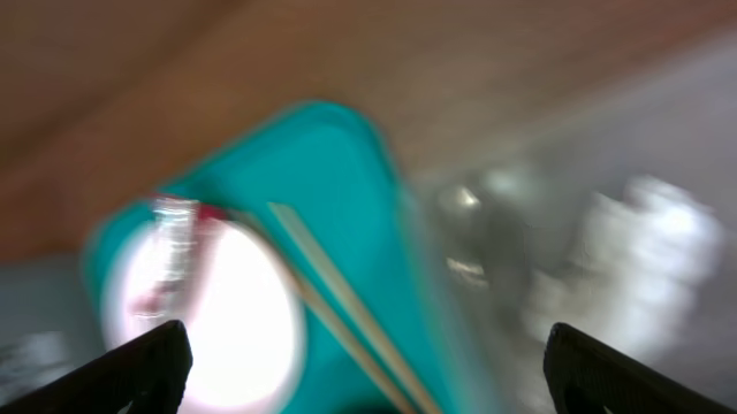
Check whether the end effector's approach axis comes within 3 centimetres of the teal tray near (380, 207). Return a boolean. False
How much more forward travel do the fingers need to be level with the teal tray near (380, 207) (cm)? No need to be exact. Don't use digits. Eighteen centimetres.
